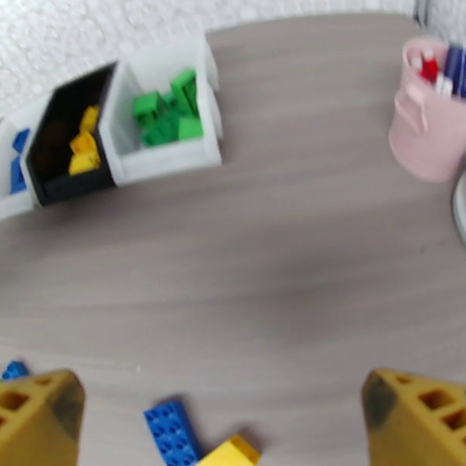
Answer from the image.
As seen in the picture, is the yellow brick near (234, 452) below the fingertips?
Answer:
Yes.
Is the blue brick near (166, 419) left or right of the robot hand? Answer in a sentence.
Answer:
To line up with the blue brick near (166, 419), the gripper must shift left.
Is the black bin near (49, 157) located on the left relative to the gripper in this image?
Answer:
Yes
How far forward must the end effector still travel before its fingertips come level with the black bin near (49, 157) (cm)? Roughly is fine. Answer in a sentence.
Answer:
The axial distance from the jaws to the black bin near (49, 157) is 32 centimetres.
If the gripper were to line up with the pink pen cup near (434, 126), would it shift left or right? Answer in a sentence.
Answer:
Measured against the claw, the pink pen cup near (434, 126) lies right.
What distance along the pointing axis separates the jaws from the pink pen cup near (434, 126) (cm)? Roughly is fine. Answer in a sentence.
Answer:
The along-axis distance from the fingertips to the pink pen cup near (434, 126) works out to 18 centimetres.
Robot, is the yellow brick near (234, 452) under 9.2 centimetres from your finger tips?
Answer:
No
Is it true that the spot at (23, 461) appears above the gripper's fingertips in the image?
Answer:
No.
